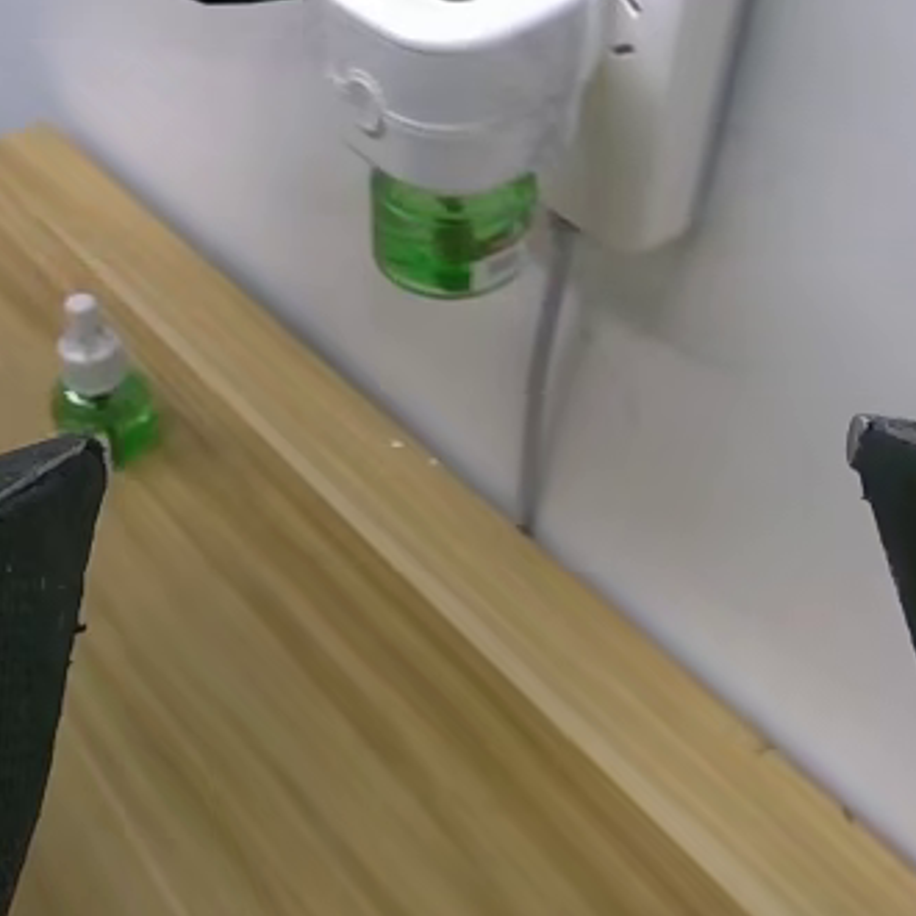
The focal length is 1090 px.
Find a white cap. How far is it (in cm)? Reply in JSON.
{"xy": [92, 356], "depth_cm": 46.1}
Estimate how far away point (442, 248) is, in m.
0.290
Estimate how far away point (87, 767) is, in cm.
36.7
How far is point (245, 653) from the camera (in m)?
0.405
